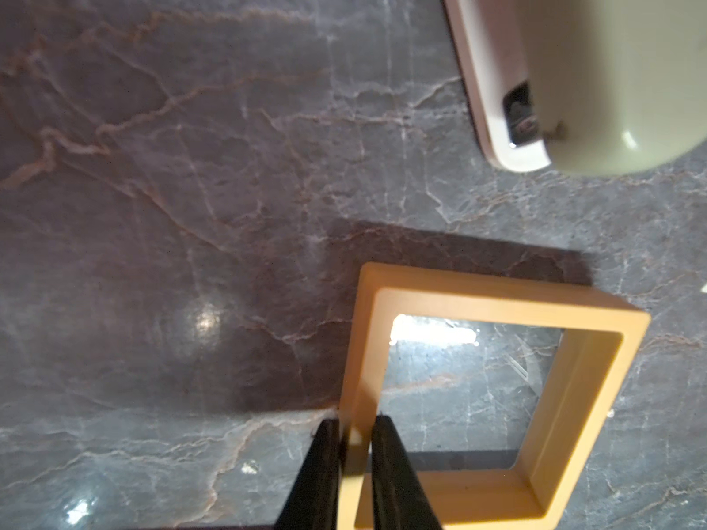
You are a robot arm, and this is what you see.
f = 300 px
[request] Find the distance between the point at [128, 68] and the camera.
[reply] ~7.0 centimetres
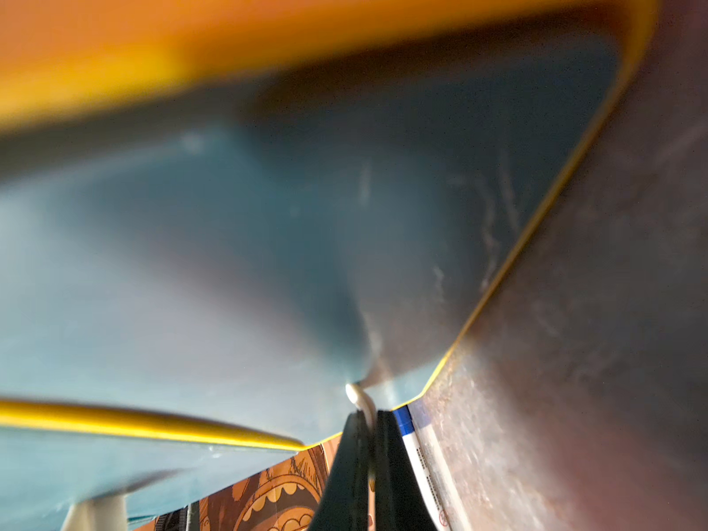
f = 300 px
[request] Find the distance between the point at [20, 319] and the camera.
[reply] ~3.6 centimetres
